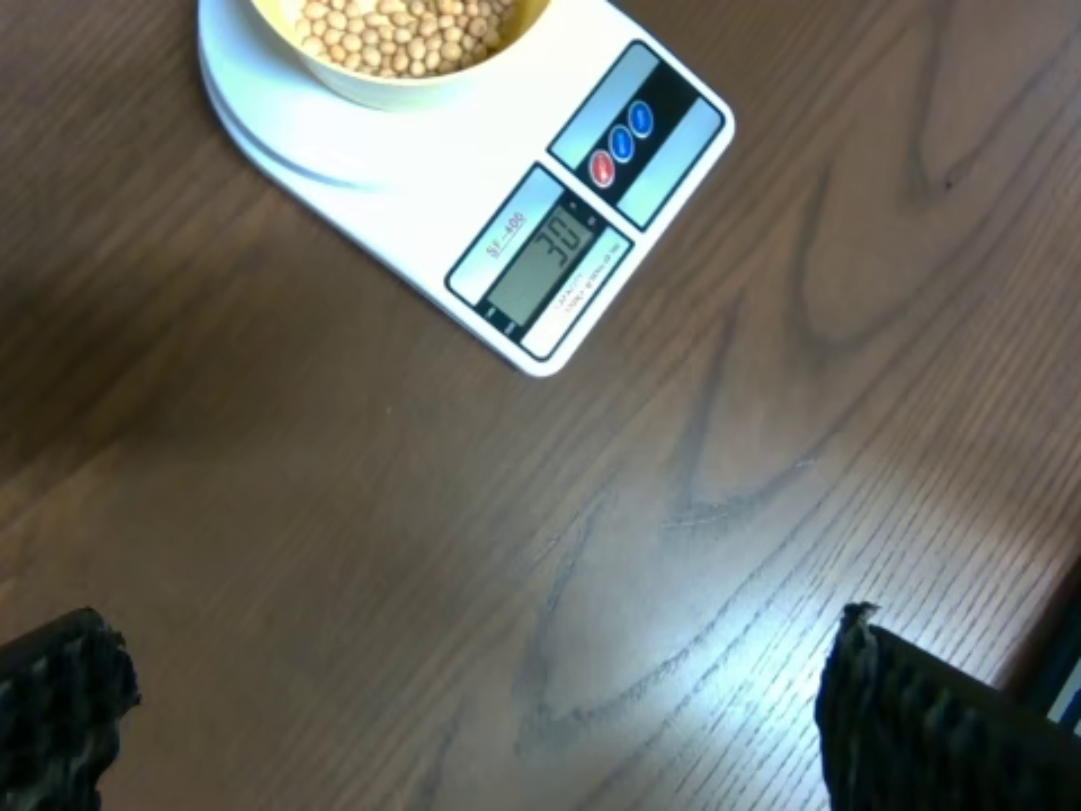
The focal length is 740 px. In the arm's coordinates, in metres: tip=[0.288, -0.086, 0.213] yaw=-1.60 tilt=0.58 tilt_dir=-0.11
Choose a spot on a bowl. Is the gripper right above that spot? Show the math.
Bowl: at (388, 93)
Where the gripper would land: (450, 548)
Offset right in the image ~ -0.027 m
Offset up in the image ~ 0.163 m
Image right, in the arm's axes = (cos(yaw), sin(yaw)) = (cos(-1.60), sin(-1.60)) = (-0.029, -1.000)
Image up, in the arm's axes = (-sin(yaw), cos(yaw)) = (1.000, -0.029)
Move = offset right * image right + offset up * image up = -0.027 * (-0.029, -1.000) + 0.163 * (1.000, -0.029) = (0.164, 0.022) m
Target = tip + move = (0.288, -0.086) + (0.164, 0.022) = (0.452, -0.064) m
Length of the move = sqrt(0.164**2 + 0.022**2) = 0.165 m
Lined up (within 0.02 m)? 0.165 >= 0.02, so no
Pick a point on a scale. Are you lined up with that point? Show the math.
Scale: at (512, 192)
Where the gripper would land: (450, 548)
Offset right in the image ~ 0.023 m
Offset up in the image ~ 0.149 m
Image right, in the arm's axes = (cos(yaw), sin(yaw)) = (cos(-1.60), sin(-1.60)) = (-0.029, -1.000)
Image up, in the arm's axes = (-sin(yaw), cos(yaw)) = (1.000, -0.029)
Move = offset right * image right + offset up * image up = 0.023 * (-0.029, -1.000) + 0.149 * (1.000, -0.029) = (0.148, -0.027) m
Target = tip + move = (0.288, -0.086) + (0.148, -0.027) = (0.436, -0.113) m
Length of the move = sqrt(0.148**2 + (-0.027)**2) = 0.150 m
Lined up (within 0.02 m)? 0.150 >= 0.02, so no
